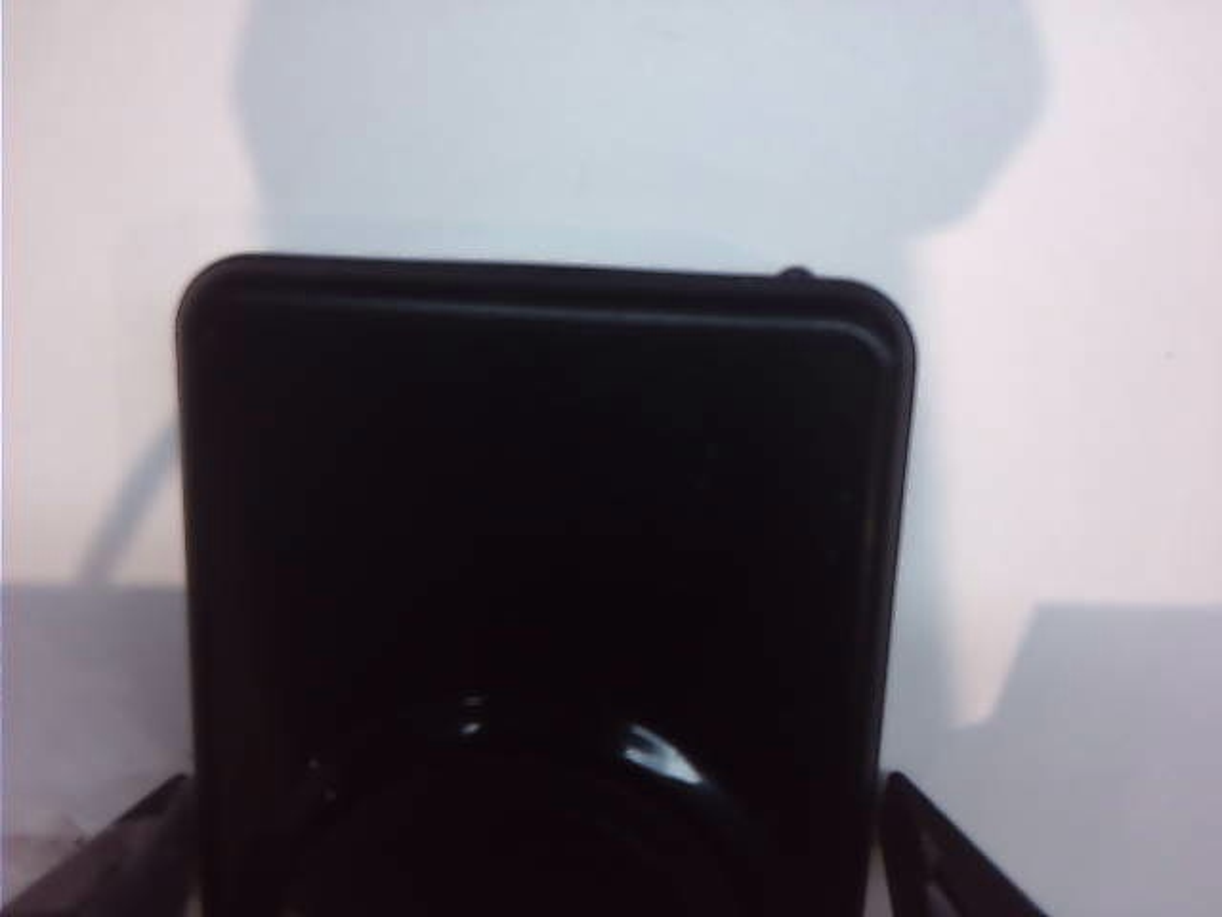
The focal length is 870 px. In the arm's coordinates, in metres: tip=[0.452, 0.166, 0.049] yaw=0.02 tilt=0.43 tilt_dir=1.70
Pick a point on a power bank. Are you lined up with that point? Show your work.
Power bank: pixel (547, 574)
Spot straight below the gripper: (540, 793)
Gap right in the image ≈ 0.003 m
Gap up in the image ≈ 0.028 m
Image right, in the arm's axes = (cos(yaw), sin(yaw)) = (cos(0.02), sin(0.02)) = (1.000, 0.020)
Image up, in the arm's axes = (-sin(yaw), cos(yaw)) = (-0.020, 1.000)
Move = gap right × image right + gap up × image up = 0.003 × (1.000, 0.020) + 0.028 × (-0.020, 1.000) = (0.002, 0.028) m
New position = tip + move = (0.452, 0.166) + (0.002, 0.028) = (0.454, 0.194) m
Length of the move = √(0.002² + 0.028²) = 0.028 m
Lined up (within 0.02 m)? 0.028 ≥ 0.02, so no
